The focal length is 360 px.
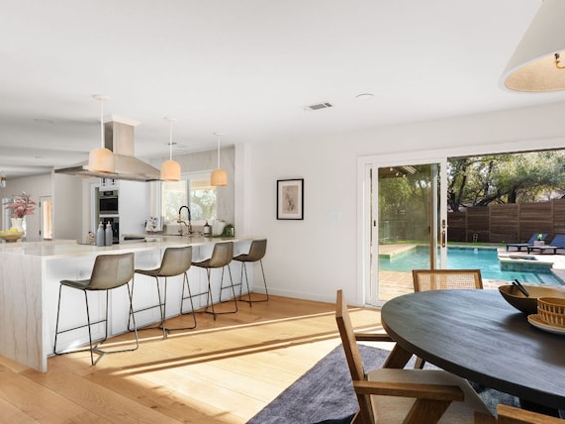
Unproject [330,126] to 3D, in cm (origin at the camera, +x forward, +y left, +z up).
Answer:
(462, -63, 110)

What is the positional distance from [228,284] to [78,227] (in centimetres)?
535

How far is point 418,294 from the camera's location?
6.66 ft

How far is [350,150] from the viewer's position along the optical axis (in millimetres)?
4871

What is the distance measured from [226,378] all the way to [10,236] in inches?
161

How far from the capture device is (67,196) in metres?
8.57

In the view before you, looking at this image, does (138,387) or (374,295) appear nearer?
(138,387)

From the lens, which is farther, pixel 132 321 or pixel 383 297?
pixel 383 297

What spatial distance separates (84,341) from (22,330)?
55cm

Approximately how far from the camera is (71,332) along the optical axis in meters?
3.34

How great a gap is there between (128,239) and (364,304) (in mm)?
4227

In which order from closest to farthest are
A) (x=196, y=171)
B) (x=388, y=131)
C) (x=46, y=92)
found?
(x=46, y=92)
(x=388, y=131)
(x=196, y=171)

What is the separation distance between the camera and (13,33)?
2270 mm

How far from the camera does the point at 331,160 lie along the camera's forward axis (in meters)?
5.01

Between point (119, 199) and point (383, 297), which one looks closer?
point (383, 297)

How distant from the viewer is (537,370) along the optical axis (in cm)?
105

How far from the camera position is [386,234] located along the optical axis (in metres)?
4.73

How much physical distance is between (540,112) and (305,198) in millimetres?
2939

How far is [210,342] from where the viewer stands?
352 cm

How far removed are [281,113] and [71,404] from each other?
3.23 metres

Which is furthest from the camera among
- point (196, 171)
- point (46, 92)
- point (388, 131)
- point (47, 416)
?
point (196, 171)

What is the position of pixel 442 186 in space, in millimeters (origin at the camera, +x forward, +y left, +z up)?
(4358, -1959, 308)

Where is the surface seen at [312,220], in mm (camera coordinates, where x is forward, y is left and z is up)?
(5182, -431, -122)
